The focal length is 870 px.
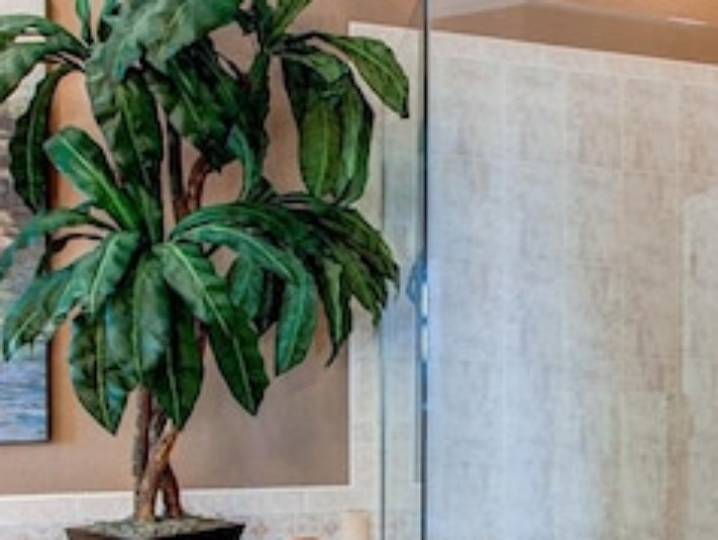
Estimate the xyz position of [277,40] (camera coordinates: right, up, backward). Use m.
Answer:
(-0.16, 0.54, -2.27)

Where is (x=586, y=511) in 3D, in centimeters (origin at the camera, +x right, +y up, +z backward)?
(69, -74, -255)

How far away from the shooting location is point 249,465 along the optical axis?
101 inches

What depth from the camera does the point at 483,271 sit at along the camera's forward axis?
256 cm

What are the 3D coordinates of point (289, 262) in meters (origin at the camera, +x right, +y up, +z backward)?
(-0.13, 0.01, -1.98)

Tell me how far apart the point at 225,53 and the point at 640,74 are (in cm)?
121

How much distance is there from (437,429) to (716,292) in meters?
0.95

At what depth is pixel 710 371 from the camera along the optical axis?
2483 mm

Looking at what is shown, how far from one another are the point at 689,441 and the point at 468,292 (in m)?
0.83

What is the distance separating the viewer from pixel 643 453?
2535mm

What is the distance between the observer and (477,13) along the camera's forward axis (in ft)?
8.25

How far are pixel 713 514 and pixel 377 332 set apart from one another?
118 centimetres

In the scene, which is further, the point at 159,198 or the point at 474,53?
the point at 474,53

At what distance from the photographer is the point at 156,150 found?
210 cm

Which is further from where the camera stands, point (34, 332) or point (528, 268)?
point (528, 268)

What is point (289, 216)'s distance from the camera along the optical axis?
2.12 m

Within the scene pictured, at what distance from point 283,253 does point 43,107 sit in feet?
2.38

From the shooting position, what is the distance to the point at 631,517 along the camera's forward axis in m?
2.54

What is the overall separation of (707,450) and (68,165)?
1.84 metres

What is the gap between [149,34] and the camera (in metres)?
1.93
